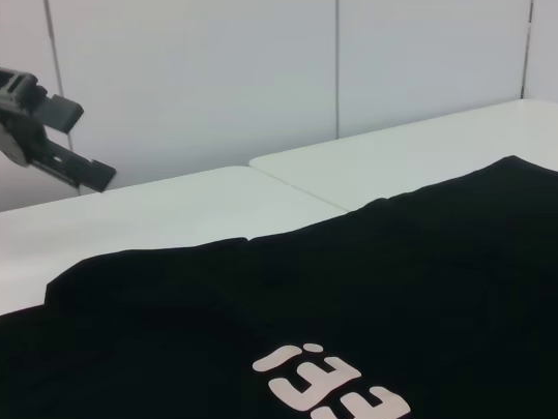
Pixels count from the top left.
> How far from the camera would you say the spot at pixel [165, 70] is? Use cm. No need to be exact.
81
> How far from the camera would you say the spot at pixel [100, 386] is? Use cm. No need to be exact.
40
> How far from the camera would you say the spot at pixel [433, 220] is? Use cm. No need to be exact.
63
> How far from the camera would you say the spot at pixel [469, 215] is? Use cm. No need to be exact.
64
